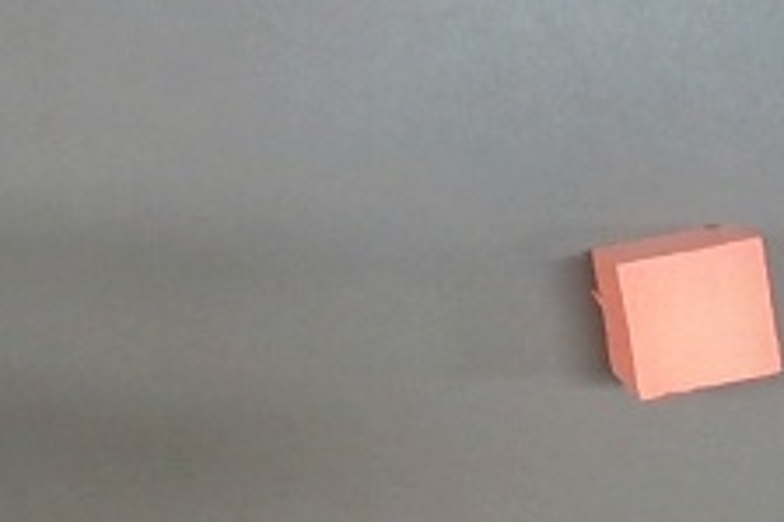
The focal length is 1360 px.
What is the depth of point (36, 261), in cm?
61.7
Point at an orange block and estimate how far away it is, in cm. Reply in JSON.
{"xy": [687, 303], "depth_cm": 56.0}
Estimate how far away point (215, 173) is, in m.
0.613
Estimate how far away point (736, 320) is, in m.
0.561
